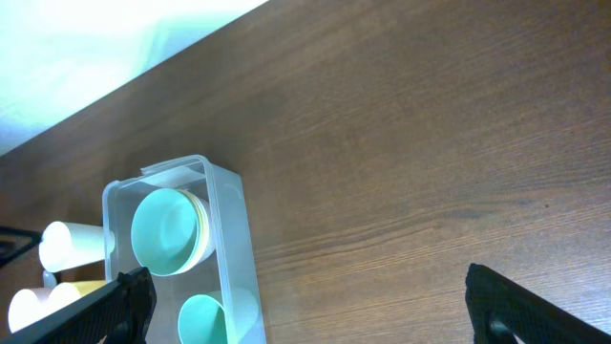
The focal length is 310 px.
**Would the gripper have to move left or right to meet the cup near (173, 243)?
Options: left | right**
left

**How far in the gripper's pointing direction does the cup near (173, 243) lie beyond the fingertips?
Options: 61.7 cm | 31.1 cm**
31.1 cm

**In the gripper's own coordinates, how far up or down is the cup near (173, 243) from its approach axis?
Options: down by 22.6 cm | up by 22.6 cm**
down by 22.6 cm

